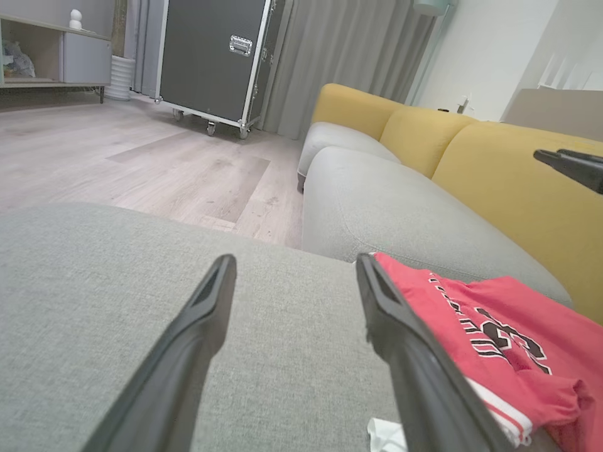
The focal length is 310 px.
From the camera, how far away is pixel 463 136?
1438 millimetres

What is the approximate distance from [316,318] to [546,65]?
2004 millimetres

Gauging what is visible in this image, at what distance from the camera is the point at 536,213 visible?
35.05 inches

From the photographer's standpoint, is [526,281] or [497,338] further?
[526,281]

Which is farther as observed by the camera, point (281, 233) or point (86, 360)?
point (281, 233)

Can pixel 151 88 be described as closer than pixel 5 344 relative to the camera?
No

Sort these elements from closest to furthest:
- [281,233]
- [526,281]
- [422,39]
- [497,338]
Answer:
[497,338] < [526,281] < [281,233] < [422,39]

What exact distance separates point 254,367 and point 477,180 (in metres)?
1.272

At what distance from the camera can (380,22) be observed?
121.18 inches

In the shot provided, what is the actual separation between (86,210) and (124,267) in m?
0.138

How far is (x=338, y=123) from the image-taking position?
8.723 feet

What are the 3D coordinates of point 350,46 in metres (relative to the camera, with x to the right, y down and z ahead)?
(0.495, -1.805, 3.155)

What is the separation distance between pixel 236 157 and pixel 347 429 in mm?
2062

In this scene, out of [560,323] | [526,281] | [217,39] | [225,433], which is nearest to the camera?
[225,433]

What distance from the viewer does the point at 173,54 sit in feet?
7.292

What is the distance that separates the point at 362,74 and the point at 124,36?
2.252 metres

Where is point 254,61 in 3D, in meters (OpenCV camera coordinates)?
(-0.343, -1.190, 2.247)

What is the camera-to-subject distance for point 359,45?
315.2 cm

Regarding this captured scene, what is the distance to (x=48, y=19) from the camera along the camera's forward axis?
2.055m

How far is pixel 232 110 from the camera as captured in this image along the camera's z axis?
2380 mm

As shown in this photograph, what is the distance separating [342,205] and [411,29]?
3173 millimetres

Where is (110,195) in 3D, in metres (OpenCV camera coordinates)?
(-0.718, -0.115, 1.134)

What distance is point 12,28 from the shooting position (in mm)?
1801
